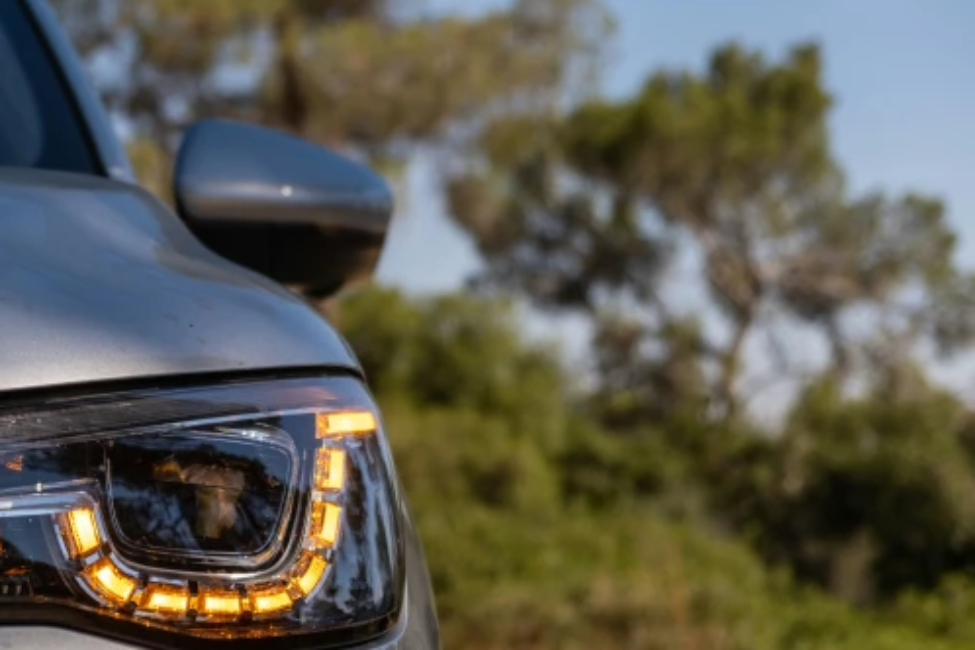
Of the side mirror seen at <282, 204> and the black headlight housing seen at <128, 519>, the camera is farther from the side mirror.
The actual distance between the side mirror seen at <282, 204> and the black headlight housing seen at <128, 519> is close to 90cm.
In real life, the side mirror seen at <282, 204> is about 25cm long.
